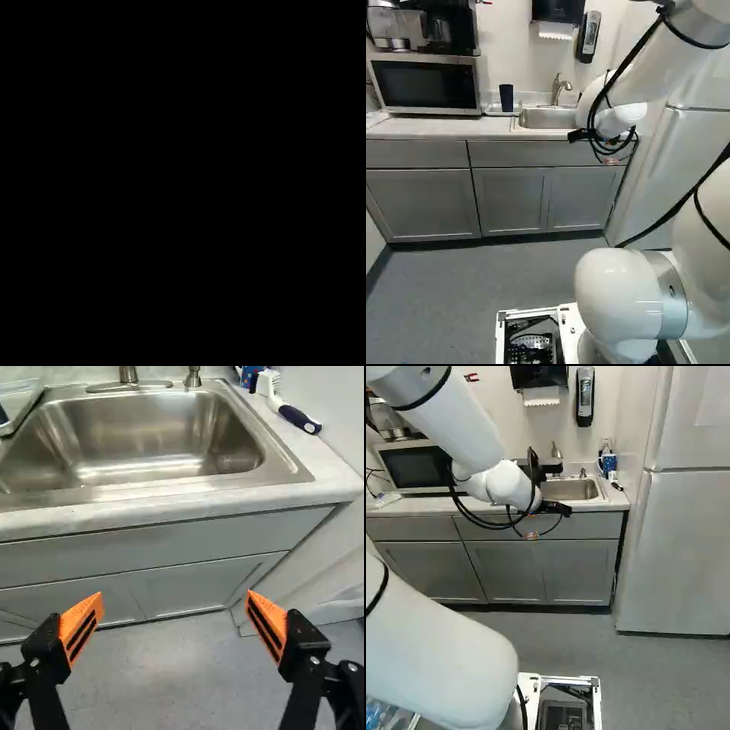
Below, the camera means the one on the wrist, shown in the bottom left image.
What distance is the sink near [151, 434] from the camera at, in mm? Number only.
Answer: 610
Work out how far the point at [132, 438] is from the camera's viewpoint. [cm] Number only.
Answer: 60.6
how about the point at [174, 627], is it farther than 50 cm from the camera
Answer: Yes.
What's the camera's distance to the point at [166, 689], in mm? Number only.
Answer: 826
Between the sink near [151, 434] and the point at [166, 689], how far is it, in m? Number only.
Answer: 1.066
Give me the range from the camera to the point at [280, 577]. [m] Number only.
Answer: 0.588
